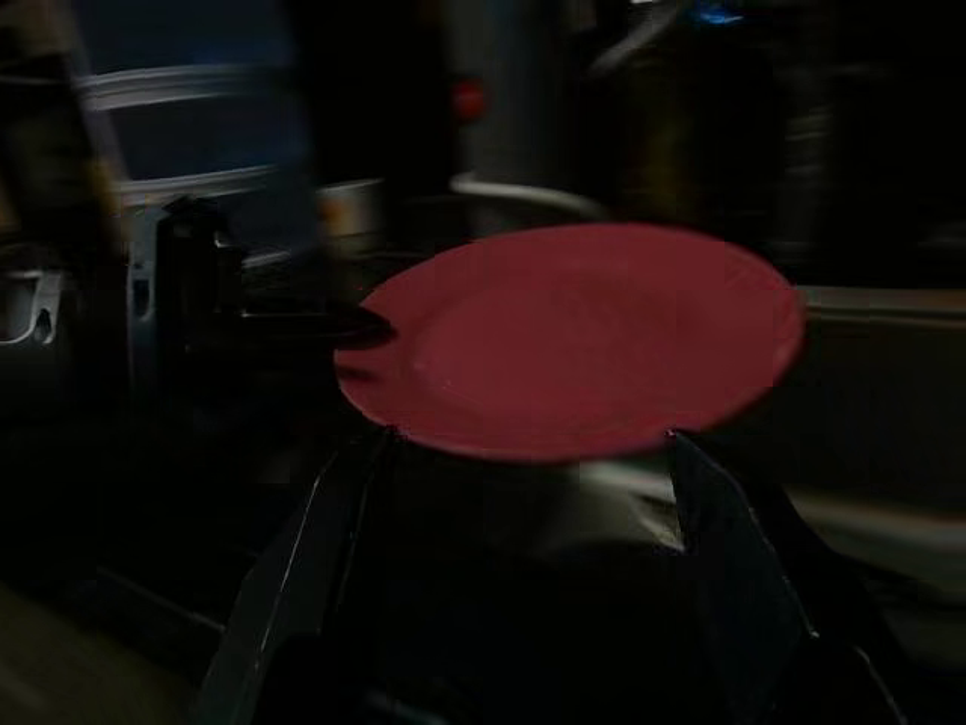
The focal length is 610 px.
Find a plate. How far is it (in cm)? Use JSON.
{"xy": [581, 340], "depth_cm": 29.7}
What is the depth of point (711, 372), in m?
0.25
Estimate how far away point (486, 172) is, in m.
0.59
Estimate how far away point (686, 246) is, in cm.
32.8
